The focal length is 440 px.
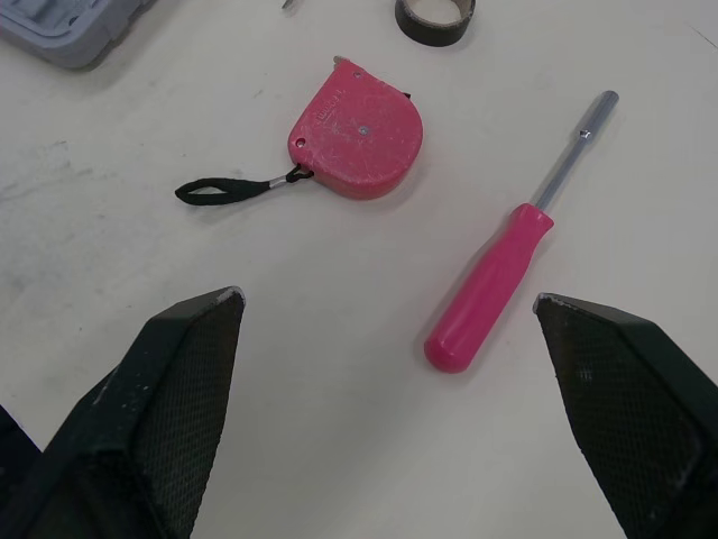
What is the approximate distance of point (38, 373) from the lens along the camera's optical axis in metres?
0.185

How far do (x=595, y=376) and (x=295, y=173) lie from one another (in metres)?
0.162

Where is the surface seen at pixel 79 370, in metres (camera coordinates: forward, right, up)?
(0.186, -0.121, -0.042)

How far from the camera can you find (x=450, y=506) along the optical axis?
18.2 cm

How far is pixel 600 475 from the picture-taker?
7.7 centimetres

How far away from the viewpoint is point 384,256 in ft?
0.683

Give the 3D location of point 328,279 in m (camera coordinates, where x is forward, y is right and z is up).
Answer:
(0.203, -0.015, -0.003)

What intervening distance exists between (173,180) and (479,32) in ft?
0.596

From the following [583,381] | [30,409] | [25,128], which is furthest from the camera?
[25,128]

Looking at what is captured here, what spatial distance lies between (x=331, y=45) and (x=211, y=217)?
112 mm

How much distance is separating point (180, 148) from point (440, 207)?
130 mm

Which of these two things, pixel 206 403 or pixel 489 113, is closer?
pixel 206 403

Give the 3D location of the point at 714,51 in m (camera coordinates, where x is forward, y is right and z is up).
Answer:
(0.248, 0.204, 0.127)

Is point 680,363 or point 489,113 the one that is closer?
point 680,363

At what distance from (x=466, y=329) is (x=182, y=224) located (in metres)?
0.137

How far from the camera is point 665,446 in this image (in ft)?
0.204

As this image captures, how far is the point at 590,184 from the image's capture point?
22.4cm

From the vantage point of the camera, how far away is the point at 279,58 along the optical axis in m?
0.225

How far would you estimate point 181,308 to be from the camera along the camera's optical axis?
82 millimetres

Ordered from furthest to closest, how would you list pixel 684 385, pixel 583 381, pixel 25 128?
pixel 25 128
pixel 583 381
pixel 684 385

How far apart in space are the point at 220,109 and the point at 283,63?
4.1cm

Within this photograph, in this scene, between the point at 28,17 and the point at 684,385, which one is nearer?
the point at 684,385

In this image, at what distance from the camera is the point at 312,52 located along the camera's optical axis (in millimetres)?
227
